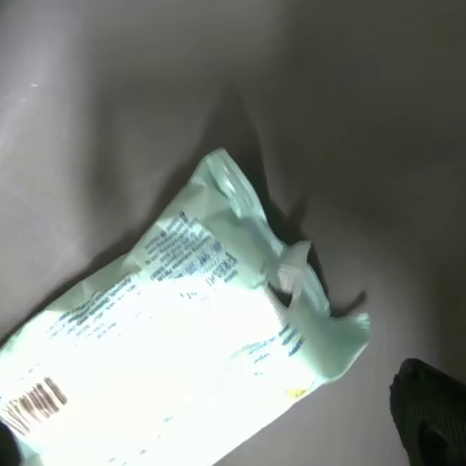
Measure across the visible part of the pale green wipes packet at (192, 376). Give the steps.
Actual size ≈ 8.0 cm
Edges: (98, 270), (247, 438)
Size in pixels = √((247 − 98)² + (438 − 270)²) = 225 px
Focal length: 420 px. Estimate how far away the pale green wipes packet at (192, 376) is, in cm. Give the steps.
Depth = focal length × actual size / size in pixels = 420 × 8.0 / 225 = 14.9 cm
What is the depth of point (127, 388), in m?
0.145
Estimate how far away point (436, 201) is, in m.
0.146
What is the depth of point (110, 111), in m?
0.146
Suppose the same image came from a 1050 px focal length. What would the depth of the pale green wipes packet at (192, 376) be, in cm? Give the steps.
Depth = focal length × actual size / size in pixels = 1050 × 8.0 / 225 = 37.3 cm
